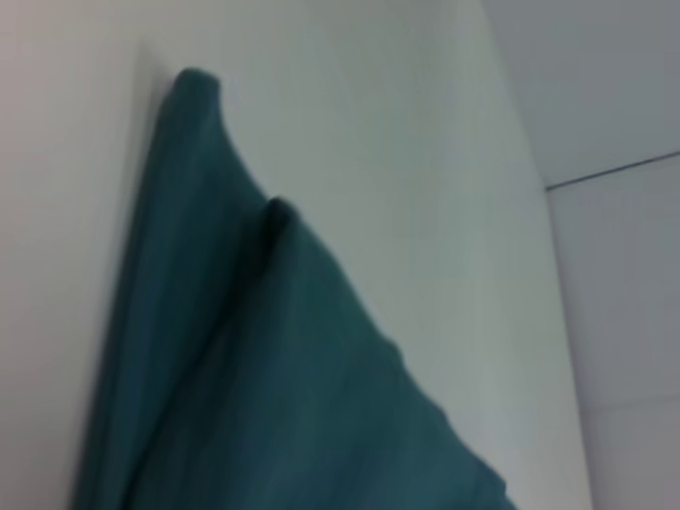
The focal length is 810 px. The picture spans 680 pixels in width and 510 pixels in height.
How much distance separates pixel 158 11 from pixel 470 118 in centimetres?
57.0

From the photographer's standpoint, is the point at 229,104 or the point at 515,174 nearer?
the point at 229,104

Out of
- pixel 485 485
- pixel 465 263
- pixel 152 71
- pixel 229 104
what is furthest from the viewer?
pixel 465 263

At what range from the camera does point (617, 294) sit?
44.32 inches

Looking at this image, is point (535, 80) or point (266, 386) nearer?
point (266, 386)

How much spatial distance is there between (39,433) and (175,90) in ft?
0.40

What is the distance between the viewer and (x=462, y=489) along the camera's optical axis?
0.44 metres

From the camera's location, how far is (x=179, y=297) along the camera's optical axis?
23.0cm

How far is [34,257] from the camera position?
0.18 metres

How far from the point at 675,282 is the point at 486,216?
1.534 feet

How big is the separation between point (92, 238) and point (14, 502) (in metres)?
0.07

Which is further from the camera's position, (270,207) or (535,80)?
(535,80)

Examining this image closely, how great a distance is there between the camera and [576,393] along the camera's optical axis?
3.494 feet

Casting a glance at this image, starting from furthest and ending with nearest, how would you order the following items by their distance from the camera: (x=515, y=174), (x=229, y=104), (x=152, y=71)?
(x=515, y=174), (x=229, y=104), (x=152, y=71)

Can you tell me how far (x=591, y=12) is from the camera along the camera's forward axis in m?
1.04

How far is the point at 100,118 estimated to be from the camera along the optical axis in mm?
219

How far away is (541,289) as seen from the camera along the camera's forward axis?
983 millimetres

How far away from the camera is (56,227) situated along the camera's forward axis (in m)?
0.19

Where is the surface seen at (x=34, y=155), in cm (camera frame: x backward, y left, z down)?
(-19.0, 7.2, -2.3)

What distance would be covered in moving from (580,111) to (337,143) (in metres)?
0.83

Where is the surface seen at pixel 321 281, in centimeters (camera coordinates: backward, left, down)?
(-32.0, 0.7, 1.0)

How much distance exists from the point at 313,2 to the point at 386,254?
0.14 meters

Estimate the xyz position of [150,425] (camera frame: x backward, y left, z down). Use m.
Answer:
(-0.206, 0.048, 0.044)
